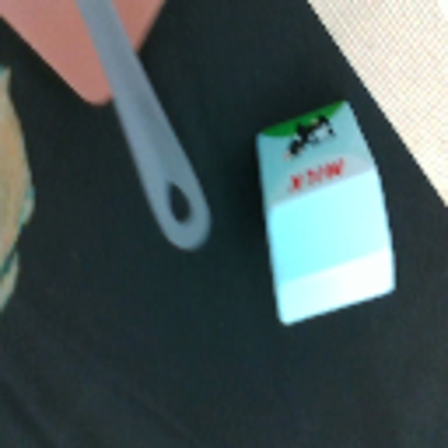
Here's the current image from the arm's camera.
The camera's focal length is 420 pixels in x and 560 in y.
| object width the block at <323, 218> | 5.1 cm |
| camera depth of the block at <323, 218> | 19.5 cm |
